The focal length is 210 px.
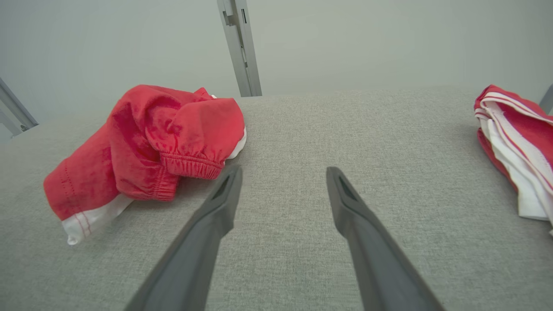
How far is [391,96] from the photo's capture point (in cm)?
35.9

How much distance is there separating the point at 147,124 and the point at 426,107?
36.3 centimetres

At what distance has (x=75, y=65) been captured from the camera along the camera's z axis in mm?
715

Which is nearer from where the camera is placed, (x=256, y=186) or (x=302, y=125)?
(x=256, y=186)

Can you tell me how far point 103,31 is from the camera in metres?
0.643

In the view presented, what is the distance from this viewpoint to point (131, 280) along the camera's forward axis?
16.5 centimetres

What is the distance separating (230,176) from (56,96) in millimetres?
1119

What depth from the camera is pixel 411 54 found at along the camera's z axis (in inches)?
23.81

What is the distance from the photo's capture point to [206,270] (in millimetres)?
67

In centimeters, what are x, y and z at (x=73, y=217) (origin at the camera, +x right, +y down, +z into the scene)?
(-17.1, 5.4, 17.3)

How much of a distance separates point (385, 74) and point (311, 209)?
61.6cm

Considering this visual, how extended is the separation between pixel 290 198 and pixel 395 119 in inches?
7.70

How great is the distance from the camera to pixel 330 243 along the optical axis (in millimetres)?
167

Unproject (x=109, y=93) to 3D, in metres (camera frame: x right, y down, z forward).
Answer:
(-0.616, -0.222, 0.772)

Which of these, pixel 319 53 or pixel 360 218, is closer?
pixel 360 218

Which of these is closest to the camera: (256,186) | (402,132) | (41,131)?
(256,186)

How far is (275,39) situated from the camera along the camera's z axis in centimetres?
62.2

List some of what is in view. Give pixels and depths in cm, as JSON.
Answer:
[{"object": "garment", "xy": [150, 142], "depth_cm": 18.5}]
